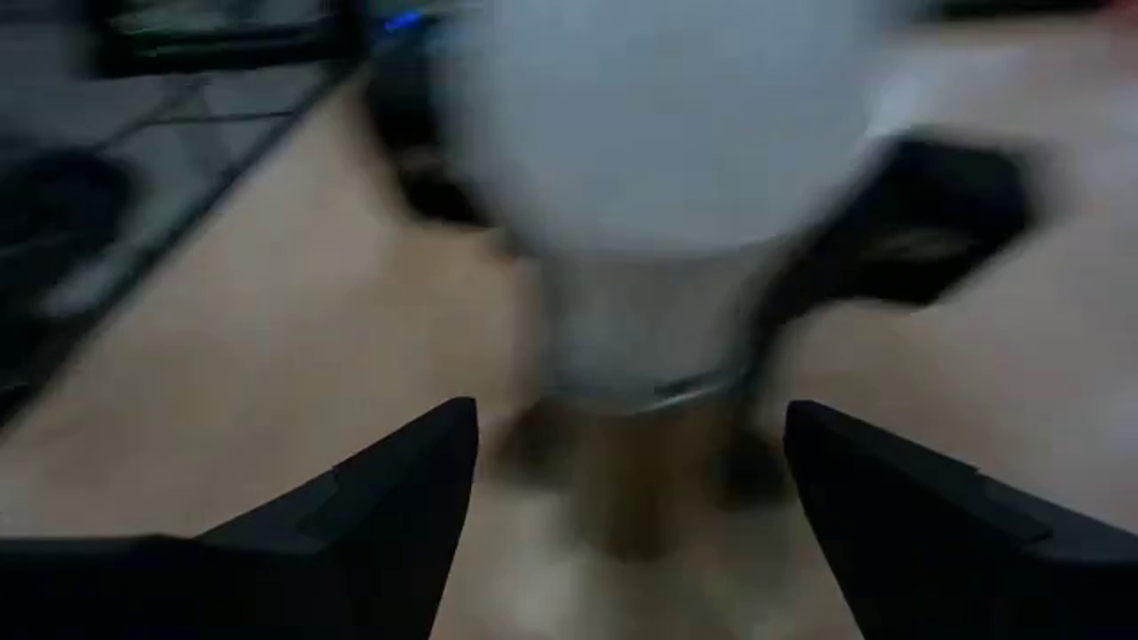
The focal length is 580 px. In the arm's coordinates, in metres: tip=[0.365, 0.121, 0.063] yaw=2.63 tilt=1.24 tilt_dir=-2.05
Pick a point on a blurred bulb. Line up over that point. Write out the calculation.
Blurred bulb: pixel (658, 160)
Spot straight below the gripper: (627, 419)
Error right in the picture ≈ 0.004 m
Error up in the picture ≈ -0.006 m, ignoring height (the point only appears above the landing spot because of the viewpoint)
Picture right, in the arm's axes = (cos(yaw), sin(yaw)) = (cos(2.63), sin(2.63)) = (-0.872, 0.490)
Picture up, in the arm's axes = (-sin(yaw), cos(yaw)) = (-0.490, -0.872)
Move = error right * picture right + error up * picture up = 0.004 * (-0.872, 0.490) + (-0.006) * (-0.490, -0.872) = (-0.001, 0.007) m
Target = tip + move = (0.365, 0.121) + (-0.001, 0.007) = (0.364, 0.128) m
Length of the move = sqrt((-0.001)^2 + 0.007^2) = 0.007 m
Lined up before the move (within 0.02 m)? 0.007 < 0.02, so yes
